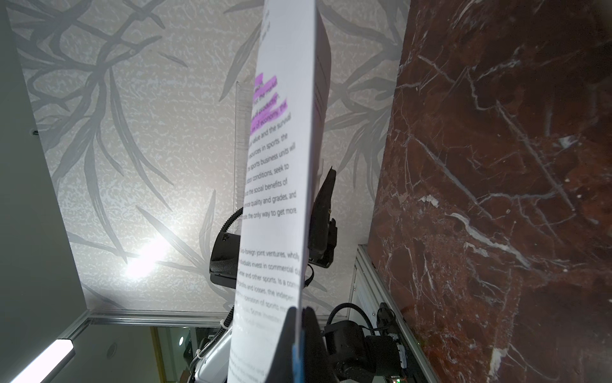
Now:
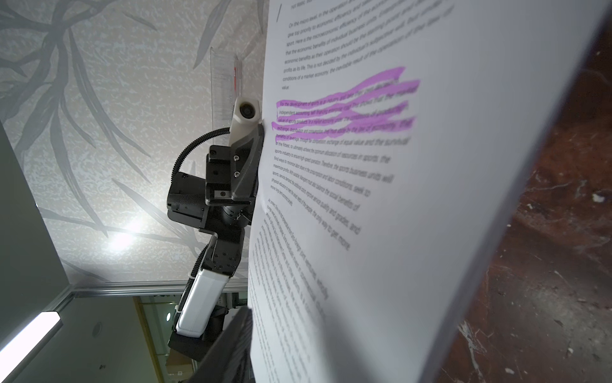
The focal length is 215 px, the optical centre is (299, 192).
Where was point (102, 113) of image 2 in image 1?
[132, 143]
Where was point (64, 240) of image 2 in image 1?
[86, 264]
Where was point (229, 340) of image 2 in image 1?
on the gripper
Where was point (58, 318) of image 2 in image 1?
[71, 347]
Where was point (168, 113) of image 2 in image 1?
[193, 143]
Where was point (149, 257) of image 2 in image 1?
[165, 285]
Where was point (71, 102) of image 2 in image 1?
[105, 134]
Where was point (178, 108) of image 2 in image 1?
[203, 138]
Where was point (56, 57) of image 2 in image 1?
[97, 93]
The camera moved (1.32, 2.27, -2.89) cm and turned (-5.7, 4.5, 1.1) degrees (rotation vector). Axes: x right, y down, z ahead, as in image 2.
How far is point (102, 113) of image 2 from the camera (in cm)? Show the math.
Match in image 1: (132, 143)
Lens distortion: small
Corrected for the turn = (132, 143) rotated by (5.7, -4.5, -1.1) degrees = (96, 119)
Parallax in x = 96 - 102 = -6 px, too small to triangulate
Depth: about 58.5 cm
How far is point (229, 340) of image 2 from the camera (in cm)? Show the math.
Match in image 1: it moves with the camera, so can't triangulate
Depth: about 7.3 cm
